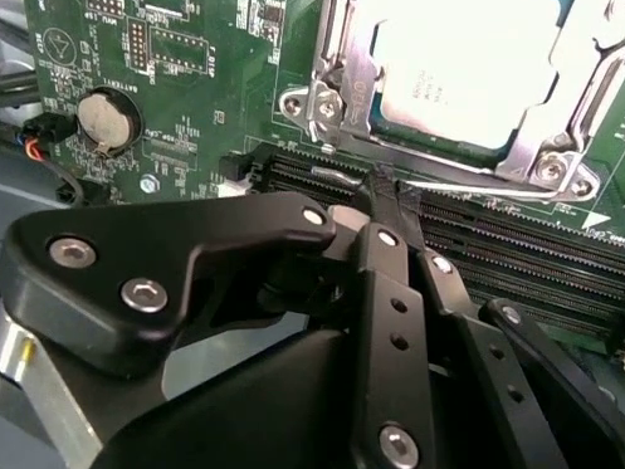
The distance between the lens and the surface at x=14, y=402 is 7.8 cm.
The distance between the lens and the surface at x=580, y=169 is 14.4 cm.
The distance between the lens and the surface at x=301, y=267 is 11.0 cm.
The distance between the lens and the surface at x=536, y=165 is 14.4 cm.
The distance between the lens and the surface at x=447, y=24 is 12.9 cm.
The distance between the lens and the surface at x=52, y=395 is 6.9 cm.
